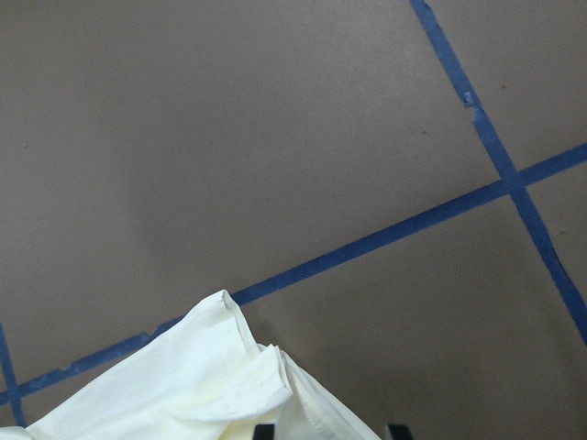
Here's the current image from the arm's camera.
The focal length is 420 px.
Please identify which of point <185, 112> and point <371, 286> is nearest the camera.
Point <371, 286>
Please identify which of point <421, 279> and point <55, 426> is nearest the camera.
Point <421, 279>
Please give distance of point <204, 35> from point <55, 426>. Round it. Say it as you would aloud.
Thirty-one centimetres
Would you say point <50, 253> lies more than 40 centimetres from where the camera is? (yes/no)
No
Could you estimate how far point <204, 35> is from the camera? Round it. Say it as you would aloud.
Thirty-two centimetres
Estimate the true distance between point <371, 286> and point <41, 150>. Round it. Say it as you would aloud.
Twenty-nine centimetres
